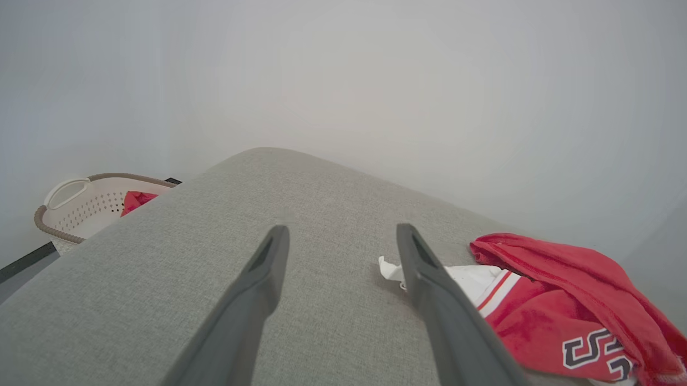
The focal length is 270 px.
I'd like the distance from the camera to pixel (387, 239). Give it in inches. 13.8 inches.
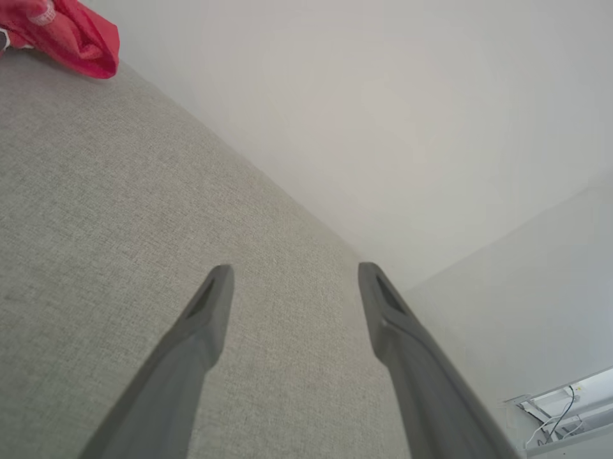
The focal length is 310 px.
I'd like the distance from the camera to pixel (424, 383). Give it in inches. 2.6 inches.
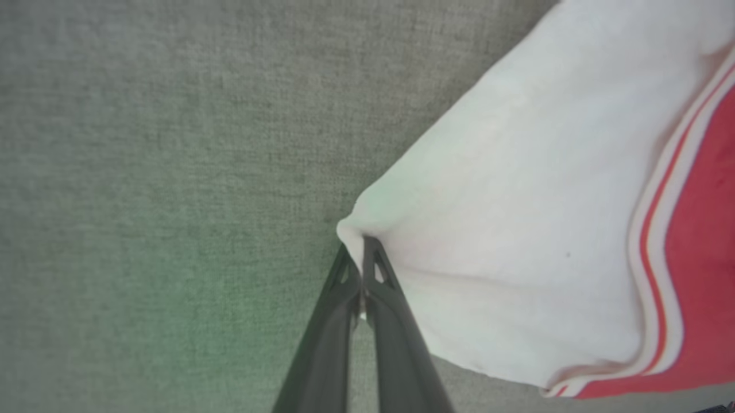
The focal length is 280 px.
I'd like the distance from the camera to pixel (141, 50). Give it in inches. 2.8 inches.
